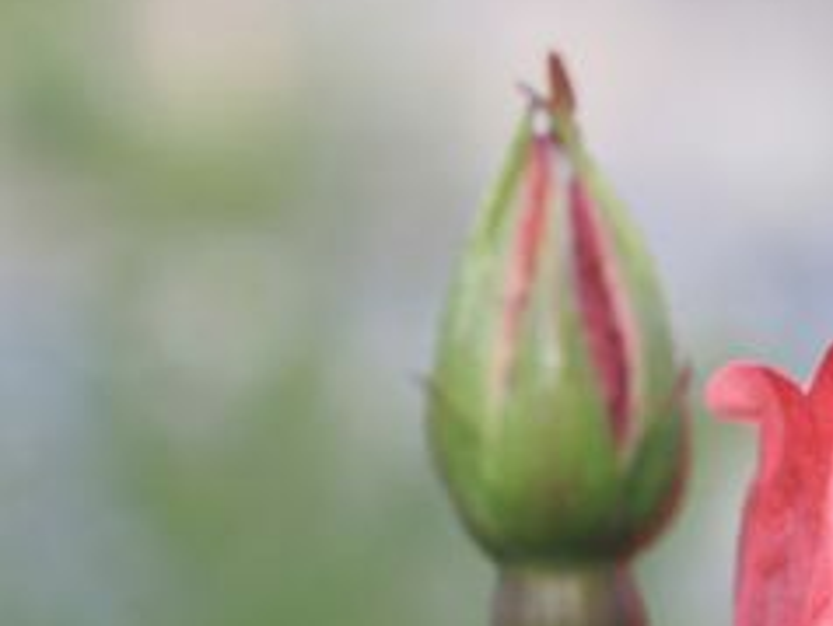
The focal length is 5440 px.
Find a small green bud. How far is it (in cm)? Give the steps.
Pixel: (558, 361)
Edge pixels: (551, 57), (565, 564)
Apparent size = √((565 − 551)² + (564 − 57)²) = 507 px
Actual size ≈ 2.7 cm
Depth = focal length × actual size ÷ apparent size = 5440 × 2.7 ÷ 507 = 29.0 cm
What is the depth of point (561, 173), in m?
0.289
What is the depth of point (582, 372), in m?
0.289
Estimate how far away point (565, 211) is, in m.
0.289
